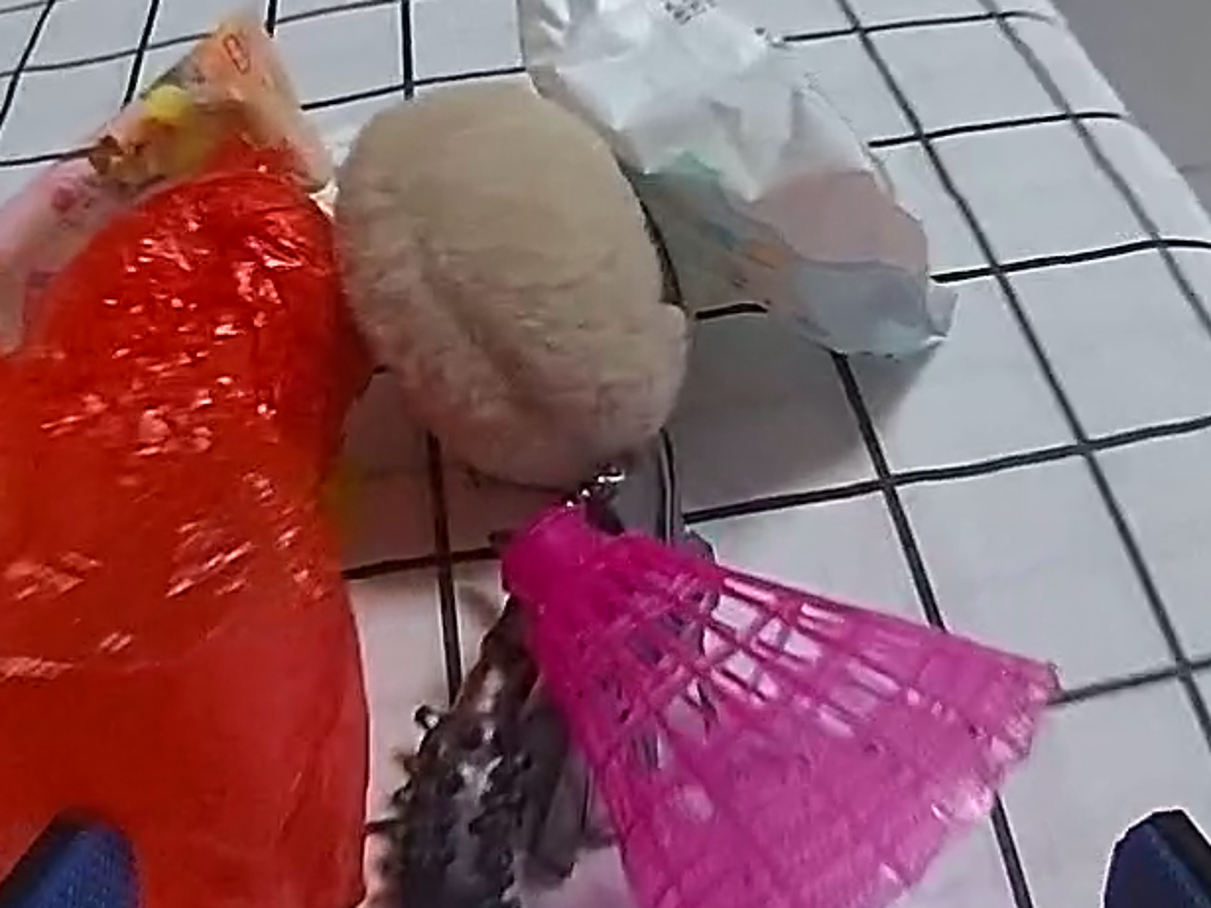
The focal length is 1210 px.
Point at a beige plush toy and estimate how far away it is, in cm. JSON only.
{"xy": [514, 286], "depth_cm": 16.4}
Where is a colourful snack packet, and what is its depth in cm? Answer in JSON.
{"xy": [174, 148], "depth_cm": 22.5}
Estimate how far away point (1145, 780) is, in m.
0.171
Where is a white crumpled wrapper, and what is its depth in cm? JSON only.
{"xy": [745, 148], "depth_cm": 18.1}
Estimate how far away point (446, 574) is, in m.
0.203
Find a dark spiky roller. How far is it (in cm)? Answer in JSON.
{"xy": [477, 838], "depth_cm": 16.1}
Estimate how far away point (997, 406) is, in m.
0.217
